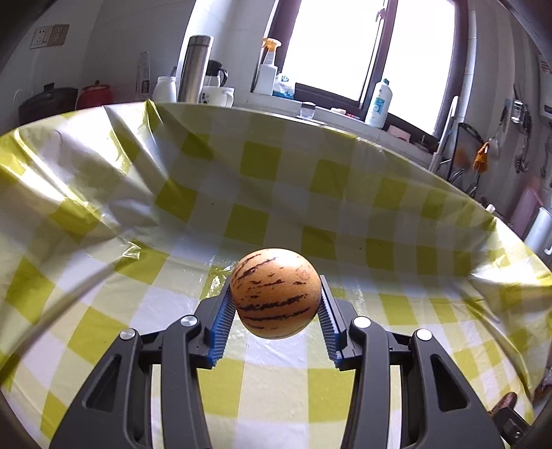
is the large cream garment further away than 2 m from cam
I can't spot any large cream garment.
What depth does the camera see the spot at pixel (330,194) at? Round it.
I'd say 0.32 m.
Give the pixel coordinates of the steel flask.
(195,67)
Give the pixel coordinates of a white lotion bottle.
(380,103)
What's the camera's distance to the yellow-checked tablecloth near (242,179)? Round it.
It's 0.31 m away.
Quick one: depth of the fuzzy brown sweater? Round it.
This image doesn't seem to have a fuzzy brown sweater in it.
